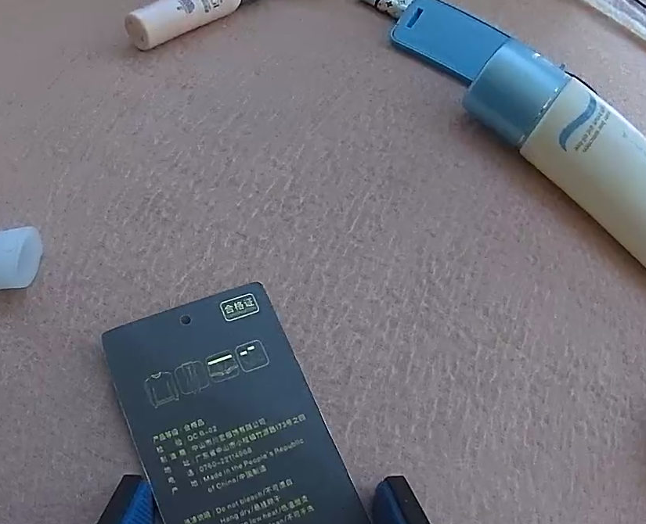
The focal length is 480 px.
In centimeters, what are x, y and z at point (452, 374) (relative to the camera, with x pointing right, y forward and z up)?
(3.9, 13.6, -3.1)

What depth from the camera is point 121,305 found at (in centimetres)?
13.5

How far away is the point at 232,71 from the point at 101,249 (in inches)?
3.81

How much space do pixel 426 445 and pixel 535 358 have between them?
0.157ft

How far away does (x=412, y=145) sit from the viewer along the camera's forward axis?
0.589 feet

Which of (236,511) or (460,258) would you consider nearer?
(236,511)

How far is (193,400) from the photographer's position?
12.0 cm

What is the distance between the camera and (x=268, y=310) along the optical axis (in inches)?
5.38

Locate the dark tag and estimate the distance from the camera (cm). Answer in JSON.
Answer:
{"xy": [240, 468], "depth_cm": 11.3}

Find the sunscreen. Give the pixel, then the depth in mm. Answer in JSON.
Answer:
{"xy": [628, 187], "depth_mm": 157}

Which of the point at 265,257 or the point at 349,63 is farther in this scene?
the point at 349,63

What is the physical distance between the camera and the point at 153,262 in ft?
0.470

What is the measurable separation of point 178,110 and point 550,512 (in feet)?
0.624

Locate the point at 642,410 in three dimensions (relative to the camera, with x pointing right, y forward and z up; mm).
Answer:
(114, 137, -44)

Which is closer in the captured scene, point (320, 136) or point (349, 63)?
point (320, 136)

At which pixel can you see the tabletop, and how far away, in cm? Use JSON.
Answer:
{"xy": [260, 171], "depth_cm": 16.5}

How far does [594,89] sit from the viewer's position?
22.6 cm

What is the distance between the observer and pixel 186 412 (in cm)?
11.8

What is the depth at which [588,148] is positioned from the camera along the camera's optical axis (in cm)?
16.0

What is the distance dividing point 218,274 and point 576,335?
0.120 meters
